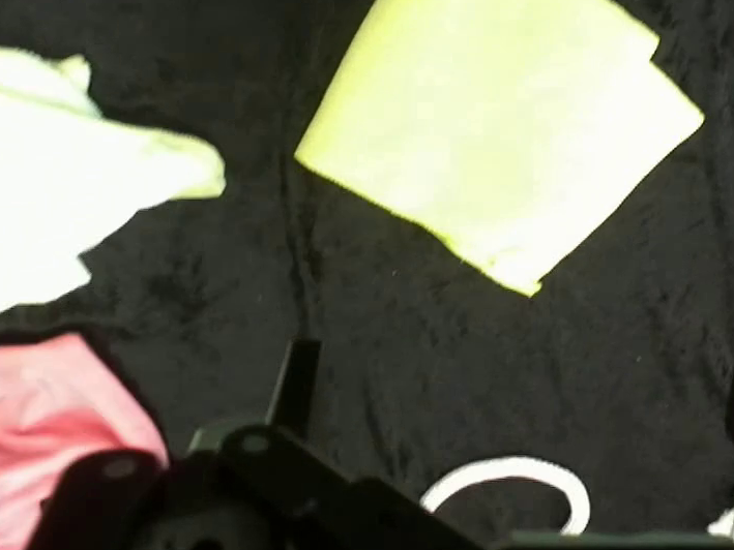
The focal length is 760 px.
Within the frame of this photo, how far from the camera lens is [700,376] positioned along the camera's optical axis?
566mm

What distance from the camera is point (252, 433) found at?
0.116 meters

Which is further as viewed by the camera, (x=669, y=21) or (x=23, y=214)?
(x=669, y=21)

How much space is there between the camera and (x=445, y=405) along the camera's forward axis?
54.4cm

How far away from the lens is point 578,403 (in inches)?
22.10

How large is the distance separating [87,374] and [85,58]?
7.47 inches

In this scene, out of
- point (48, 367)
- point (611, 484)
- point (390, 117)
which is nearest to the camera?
point (390, 117)

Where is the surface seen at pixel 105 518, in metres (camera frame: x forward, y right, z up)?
(0.097, -0.033, -0.031)

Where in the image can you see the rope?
(515, 469)

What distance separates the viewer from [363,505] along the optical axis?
9.3cm

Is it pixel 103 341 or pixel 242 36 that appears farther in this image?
pixel 103 341

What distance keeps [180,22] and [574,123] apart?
23.1 cm

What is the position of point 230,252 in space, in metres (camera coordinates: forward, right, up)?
(0.466, -0.083, 0.014)

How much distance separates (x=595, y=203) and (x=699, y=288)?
113 mm

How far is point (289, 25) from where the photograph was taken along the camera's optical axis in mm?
409

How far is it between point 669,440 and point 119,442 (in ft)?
1.340

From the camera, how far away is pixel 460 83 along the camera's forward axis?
0.419 meters

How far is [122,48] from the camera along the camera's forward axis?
1.323 ft
